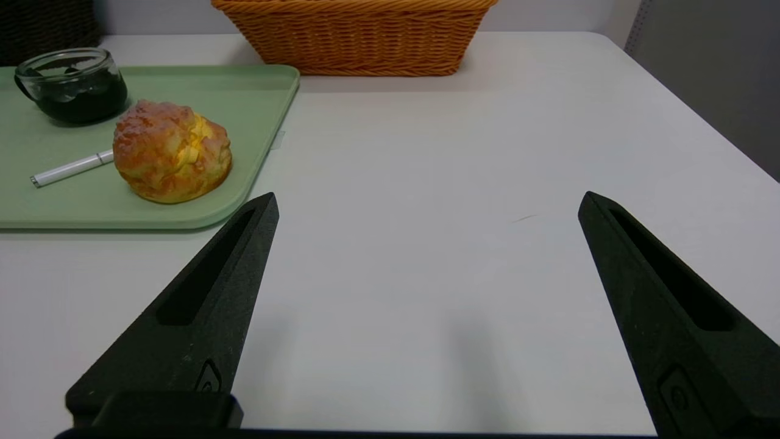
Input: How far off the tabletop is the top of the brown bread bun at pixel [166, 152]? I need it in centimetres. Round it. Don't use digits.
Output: six centimetres
